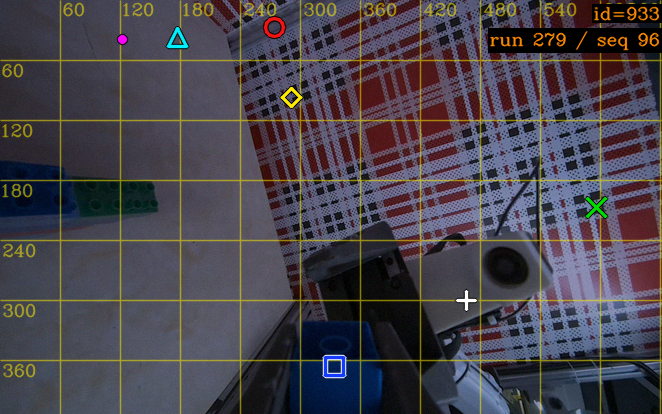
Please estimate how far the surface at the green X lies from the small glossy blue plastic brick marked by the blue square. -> ~78.5 centimeters
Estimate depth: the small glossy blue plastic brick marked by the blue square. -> ~7.7 centimeters
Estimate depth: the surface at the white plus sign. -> ~15.3 centimeters
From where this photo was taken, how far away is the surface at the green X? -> ~55.1 centimeters
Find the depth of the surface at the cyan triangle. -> ~44.0 centimeters
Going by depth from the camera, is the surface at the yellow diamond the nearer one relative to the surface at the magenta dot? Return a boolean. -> False
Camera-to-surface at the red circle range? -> ~65.3 centimeters
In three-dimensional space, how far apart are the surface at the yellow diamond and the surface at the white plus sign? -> ~66.5 centimeters
